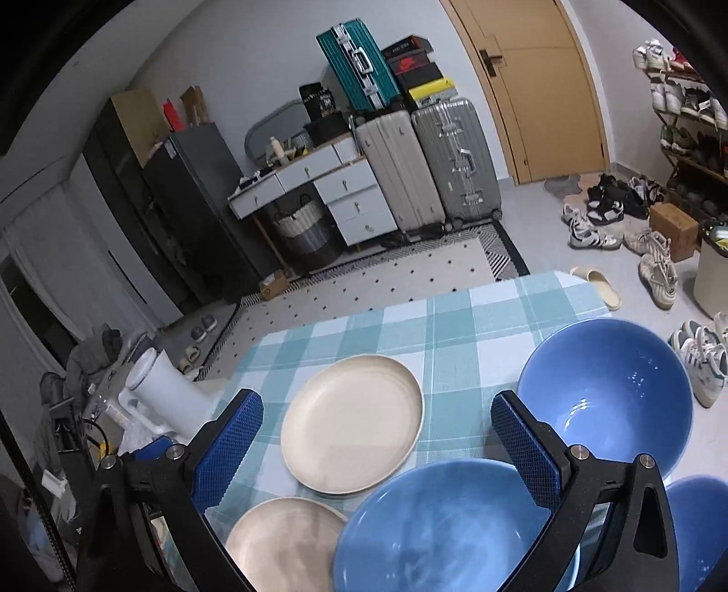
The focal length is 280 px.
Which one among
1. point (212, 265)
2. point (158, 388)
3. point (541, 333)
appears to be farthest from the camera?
point (212, 265)

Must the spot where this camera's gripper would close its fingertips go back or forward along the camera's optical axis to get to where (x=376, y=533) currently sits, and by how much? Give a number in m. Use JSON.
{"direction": "forward", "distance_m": 0.061}

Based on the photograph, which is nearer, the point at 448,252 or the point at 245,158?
the point at 448,252

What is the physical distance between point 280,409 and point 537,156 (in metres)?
2.476

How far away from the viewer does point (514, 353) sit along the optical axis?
1.137ft

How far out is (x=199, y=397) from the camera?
66.9 centimetres

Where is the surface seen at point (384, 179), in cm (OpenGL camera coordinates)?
(5.5, 83.5, -160.7)

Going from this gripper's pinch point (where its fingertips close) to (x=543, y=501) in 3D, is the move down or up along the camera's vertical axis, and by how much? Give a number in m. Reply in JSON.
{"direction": "down", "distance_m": 0.024}

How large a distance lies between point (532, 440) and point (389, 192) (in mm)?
1787

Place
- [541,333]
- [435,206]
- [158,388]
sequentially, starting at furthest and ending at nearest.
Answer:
[435,206], [158,388], [541,333]

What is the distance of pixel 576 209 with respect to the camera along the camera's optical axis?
1.229 meters

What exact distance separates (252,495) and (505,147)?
8.163 feet

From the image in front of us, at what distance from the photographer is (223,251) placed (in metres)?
2.029

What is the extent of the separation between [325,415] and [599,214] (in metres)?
1.735

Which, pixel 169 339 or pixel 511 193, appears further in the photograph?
pixel 169 339

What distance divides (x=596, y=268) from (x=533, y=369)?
116.5 cm

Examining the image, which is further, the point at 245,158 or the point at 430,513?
the point at 245,158

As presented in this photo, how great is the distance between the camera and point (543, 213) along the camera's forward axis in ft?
4.824

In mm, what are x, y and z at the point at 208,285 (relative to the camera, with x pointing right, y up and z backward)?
(-1650, 264, -2374)

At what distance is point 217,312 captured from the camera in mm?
2371

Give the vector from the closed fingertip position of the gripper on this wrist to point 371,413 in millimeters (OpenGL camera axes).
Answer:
(-8, -112, -262)

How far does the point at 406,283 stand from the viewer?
4.936 ft

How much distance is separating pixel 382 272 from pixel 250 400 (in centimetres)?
162.0

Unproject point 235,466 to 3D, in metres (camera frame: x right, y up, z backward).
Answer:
(-0.051, -0.056, -0.080)

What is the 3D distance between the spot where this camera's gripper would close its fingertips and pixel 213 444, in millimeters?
80

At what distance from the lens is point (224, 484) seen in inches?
2.77

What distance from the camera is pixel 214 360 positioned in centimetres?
174.4
